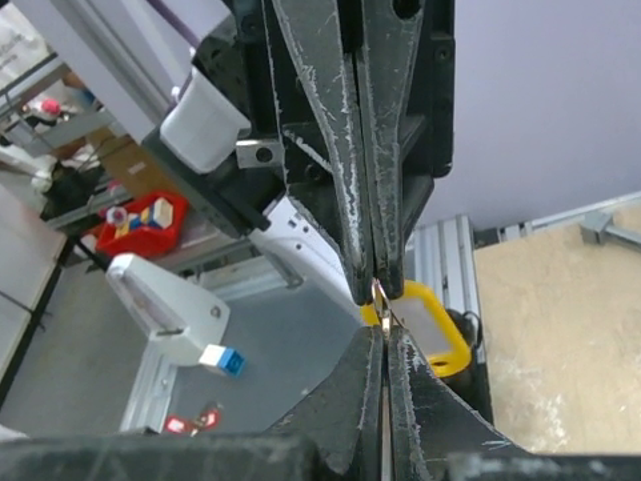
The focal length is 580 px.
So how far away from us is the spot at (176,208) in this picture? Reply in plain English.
Looking through the camera, the spot at (176,208) is about 1.323 m away.
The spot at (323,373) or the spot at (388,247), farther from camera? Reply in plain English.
Of the spot at (323,373) and the spot at (388,247), the one with the larger depth is the spot at (323,373).
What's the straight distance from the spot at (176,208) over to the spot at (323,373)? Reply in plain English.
A string stretched from the spot at (176,208) to the spot at (323,373) would measure 0.651 m.
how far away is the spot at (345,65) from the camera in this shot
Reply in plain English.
The spot at (345,65) lies at roughly 0.159 m from the camera.
